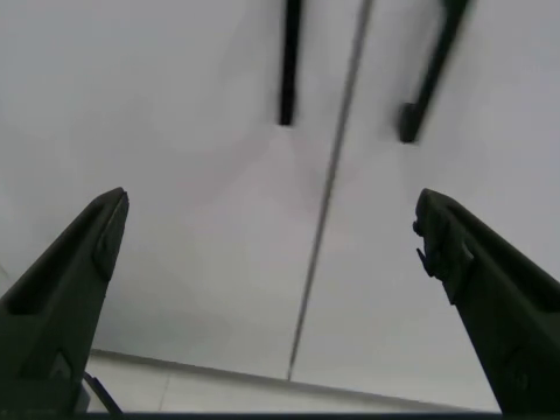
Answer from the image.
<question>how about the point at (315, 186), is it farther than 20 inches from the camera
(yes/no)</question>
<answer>No</answer>
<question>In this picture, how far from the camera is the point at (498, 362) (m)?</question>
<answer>I'd estimate 0.088 meters.</answer>
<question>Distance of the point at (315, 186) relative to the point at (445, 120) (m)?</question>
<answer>My estimate is 0.105 meters.</answer>
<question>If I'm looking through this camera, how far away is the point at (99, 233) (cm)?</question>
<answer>Maybe 9.4 centimeters.</answer>
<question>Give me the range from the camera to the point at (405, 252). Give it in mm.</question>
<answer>Roughly 357 millimeters from the viewpoint.</answer>
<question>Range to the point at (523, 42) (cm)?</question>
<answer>That's 23.0 centimeters.</answer>
